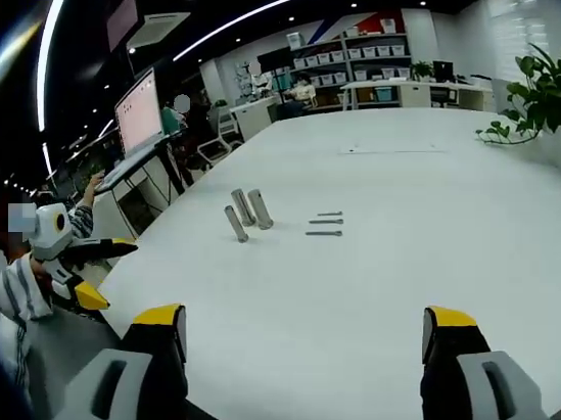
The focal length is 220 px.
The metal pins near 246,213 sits 0.37 m from the camera.
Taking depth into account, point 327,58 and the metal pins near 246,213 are 5.65 m apart.
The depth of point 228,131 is 3.53 m.
